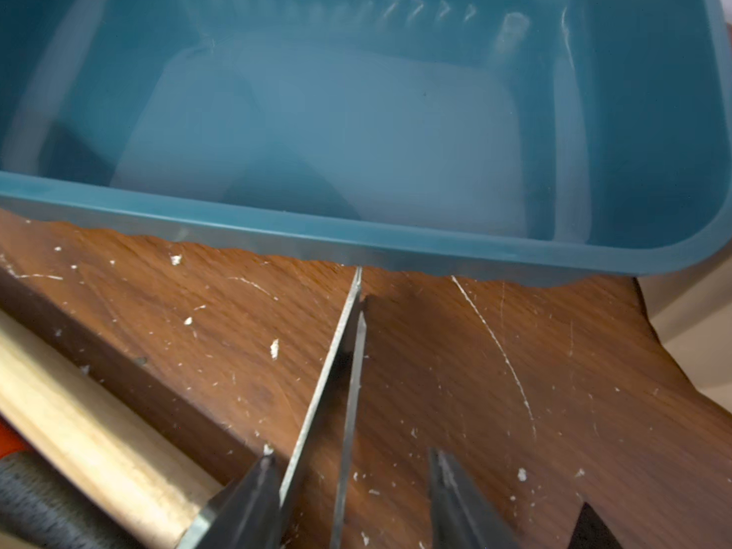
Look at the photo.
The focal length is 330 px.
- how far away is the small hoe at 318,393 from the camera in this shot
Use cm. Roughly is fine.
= 16
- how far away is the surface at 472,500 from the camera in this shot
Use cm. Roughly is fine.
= 7
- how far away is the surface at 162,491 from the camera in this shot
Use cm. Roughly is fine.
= 12
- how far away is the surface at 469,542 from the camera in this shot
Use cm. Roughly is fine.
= 7
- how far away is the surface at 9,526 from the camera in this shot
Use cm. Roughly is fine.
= 11
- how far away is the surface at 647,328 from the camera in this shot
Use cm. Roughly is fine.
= 18
